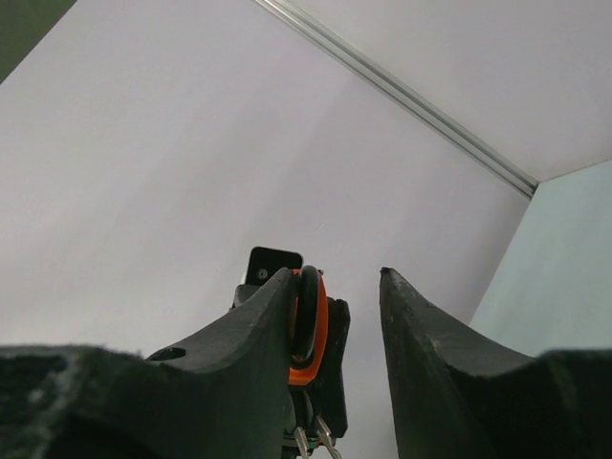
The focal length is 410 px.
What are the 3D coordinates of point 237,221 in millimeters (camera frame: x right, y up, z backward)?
(-125, 15, -781)

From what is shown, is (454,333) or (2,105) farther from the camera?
(2,105)

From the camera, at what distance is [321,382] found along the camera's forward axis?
0.184 meters

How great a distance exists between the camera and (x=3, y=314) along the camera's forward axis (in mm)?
706

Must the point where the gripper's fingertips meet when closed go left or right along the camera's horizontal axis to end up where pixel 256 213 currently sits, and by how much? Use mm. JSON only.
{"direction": "left", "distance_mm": 103}

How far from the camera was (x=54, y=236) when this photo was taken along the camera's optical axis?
733 mm

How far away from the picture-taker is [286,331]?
0.121 m

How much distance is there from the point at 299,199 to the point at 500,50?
0.428m

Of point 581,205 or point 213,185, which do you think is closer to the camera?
point 581,205

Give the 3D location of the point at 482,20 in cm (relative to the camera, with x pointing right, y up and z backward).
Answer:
(26.4, 31.3, -59.4)

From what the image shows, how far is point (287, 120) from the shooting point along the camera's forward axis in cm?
82.0

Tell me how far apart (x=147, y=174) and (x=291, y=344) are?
27.93 inches

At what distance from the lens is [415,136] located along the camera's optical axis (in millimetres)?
856

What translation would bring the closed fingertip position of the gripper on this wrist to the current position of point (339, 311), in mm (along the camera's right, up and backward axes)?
(3, -16, -20)

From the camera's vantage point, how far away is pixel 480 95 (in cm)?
72.8

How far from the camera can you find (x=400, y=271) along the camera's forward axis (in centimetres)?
81.3

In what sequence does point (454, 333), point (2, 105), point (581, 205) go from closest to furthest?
point (454, 333) < point (581, 205) < point (2, 105)

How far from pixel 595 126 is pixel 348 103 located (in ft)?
1.467

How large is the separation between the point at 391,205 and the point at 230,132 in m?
0.346

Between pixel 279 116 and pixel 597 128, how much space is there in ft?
1.836

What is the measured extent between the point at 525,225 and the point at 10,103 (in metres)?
0.965

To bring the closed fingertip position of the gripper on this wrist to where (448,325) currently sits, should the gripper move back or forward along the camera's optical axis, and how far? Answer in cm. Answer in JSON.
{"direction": "back", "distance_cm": 5.9}

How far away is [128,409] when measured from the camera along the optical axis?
0.131ft

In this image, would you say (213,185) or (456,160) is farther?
(456,160)

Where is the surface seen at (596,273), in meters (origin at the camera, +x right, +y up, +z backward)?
(0.399, -0.060, -0.531)

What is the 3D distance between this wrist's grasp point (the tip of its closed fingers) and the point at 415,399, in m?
0.071

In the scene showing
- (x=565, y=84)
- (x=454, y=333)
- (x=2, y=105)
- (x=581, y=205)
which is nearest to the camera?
(x=454, y=333)
